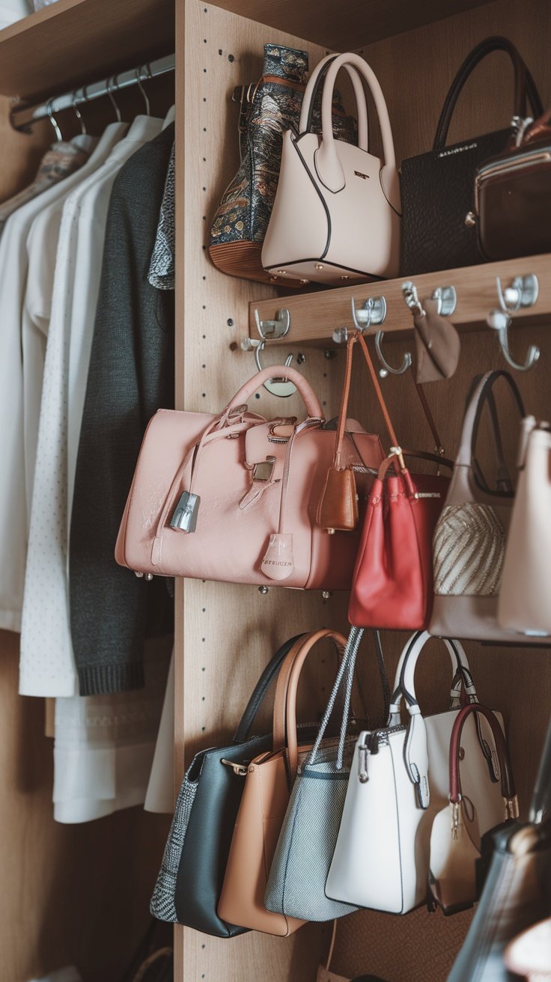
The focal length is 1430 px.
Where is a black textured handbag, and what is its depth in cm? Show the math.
Position in the image: (209, 821)
Edges: (177, 921), (286, 641)
Size in the image = sqrt((286 - 177)^2 + (921 - 641)^2) = 300 px
Physical size ≈ 40.3 cm
Depth = focal length * physical size / size in the image = 1430 * 40.3 / 300 = 192.1 cm
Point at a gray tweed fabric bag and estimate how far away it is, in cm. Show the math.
Position in the image: (315, 816)
Edges: (293, 916), (355, 628)
Size in the image = sqrt((355 - 293)^2 + (916 - 628)^2) = 295 px
Physical size ≈ 37.7 cm
Depth = focal length * physical size / size in the image = 1430 * 37.7 / 295 = 182.7 cm
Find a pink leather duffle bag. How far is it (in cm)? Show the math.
Position in the image: (242, 496)
Edges: (123, 516), (374, 472)
Size in the image = sqrt((374 - 123)^2 + (516 - 472)^2) = 255 px
Physical size ≈ 32.8 cm
Depth = focal length * physical size / size in the image = 1430 * 32.8 / 255 = 183.9 cm
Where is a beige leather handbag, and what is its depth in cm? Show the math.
Position in the image: (268, 803)
Edges: (242, 924), (304, 635)
Size in the image = sqrt((304 - 242)^2 + (924 - 635)^2) = 296 px
Physical size ≈ 38.8 cm
Depth = focal length * physical size / size in the image = 1430 * 38.8 / 296 = 187.4 cm
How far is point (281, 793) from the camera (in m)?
1.892
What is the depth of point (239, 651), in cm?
207.0
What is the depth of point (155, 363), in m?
2.121
